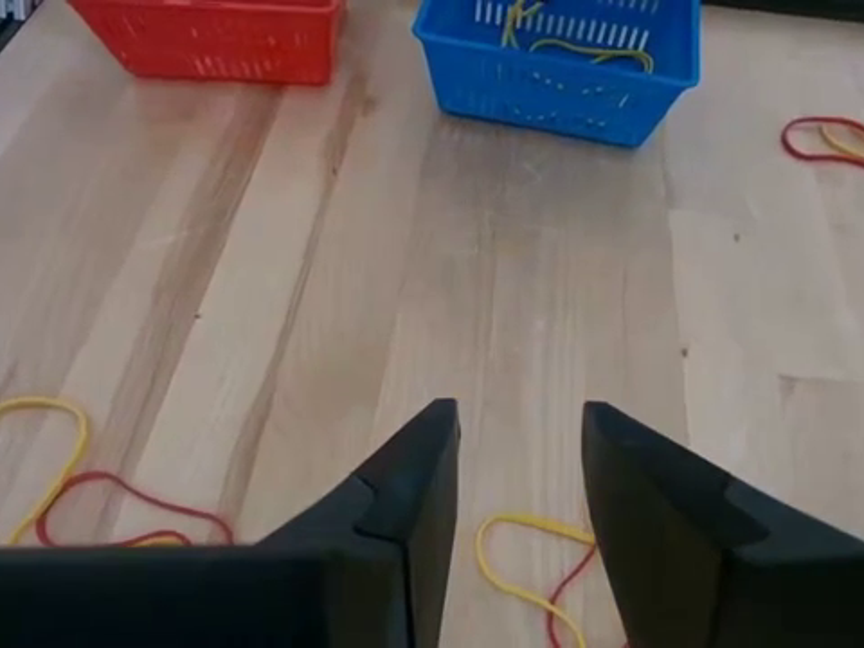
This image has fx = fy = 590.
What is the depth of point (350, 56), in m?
0.38
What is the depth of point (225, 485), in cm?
24.0
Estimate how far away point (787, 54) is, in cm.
41.1
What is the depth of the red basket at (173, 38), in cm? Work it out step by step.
Real size ~ 13.4 cm
Opposite edges: (103, 42), (335, 42)
Size in the image = 335 - 103 = 232 px
Depth = focal length * real size / size in the image = 590 * 13.4 / 232 = 34.1 cm
